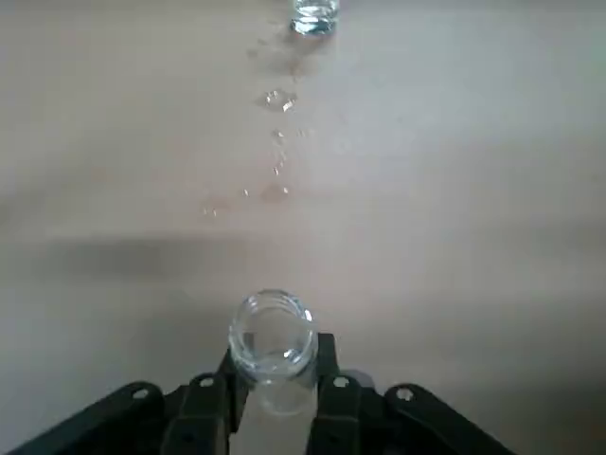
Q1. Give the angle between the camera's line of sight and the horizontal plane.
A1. 60°

